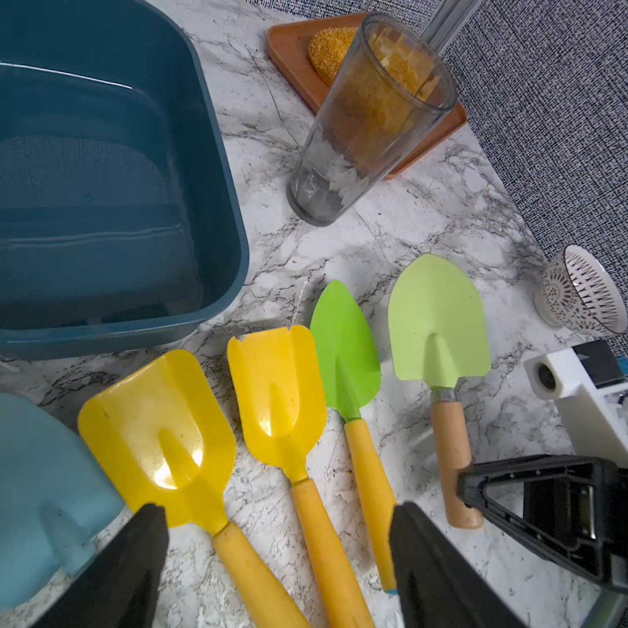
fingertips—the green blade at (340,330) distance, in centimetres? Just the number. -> 20.8
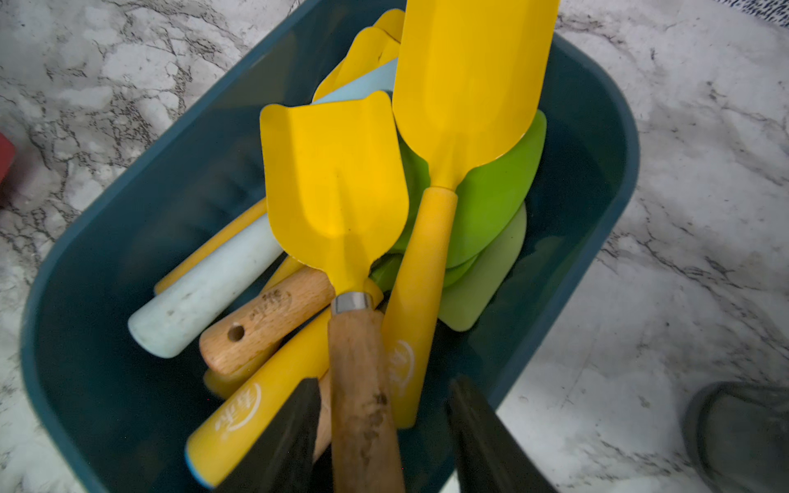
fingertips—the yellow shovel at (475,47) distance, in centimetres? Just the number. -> 14.3
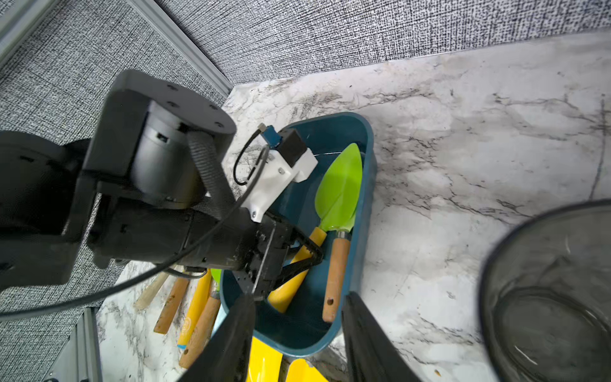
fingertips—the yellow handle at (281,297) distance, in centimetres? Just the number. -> 17.4
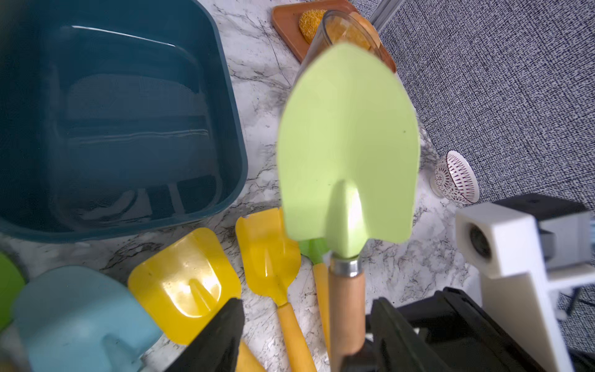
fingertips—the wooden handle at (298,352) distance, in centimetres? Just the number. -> 15.0
